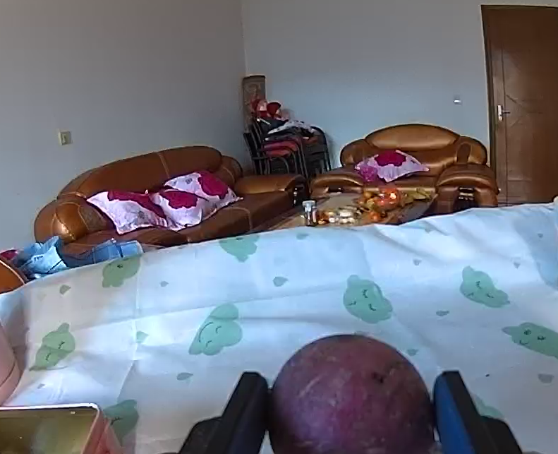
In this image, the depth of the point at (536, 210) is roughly 0.46 metres.
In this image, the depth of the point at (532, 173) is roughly 3.75 metres.
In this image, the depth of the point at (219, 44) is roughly 4.26 metres.
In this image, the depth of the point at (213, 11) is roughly 4.14 metres.
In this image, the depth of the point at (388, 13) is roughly 3.95 metres.
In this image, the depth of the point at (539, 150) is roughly 3.68 metres.
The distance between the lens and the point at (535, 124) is 3.64 metres.
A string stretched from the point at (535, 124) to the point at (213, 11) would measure 3.48 metres.
